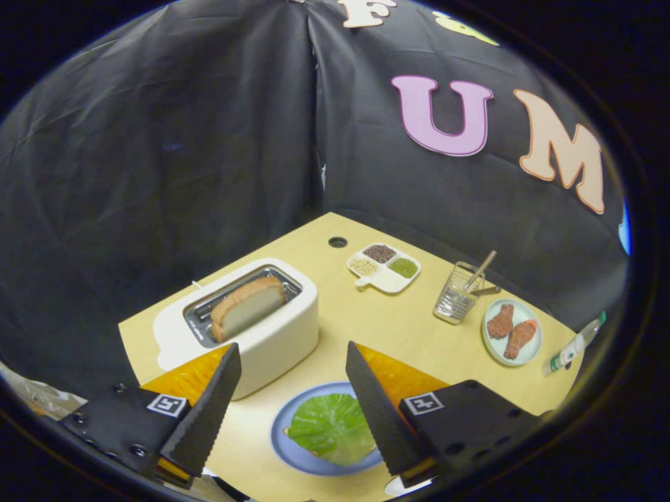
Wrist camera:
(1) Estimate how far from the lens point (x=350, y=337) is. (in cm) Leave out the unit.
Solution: 39.4
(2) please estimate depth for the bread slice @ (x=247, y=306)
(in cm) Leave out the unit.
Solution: 20.3
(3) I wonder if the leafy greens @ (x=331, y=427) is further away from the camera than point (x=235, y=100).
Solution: no
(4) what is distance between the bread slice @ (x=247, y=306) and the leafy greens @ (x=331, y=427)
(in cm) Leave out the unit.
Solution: 24.1
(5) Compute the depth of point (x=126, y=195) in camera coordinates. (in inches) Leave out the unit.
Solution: 15.3
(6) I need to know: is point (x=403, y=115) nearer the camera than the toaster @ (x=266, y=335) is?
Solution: no
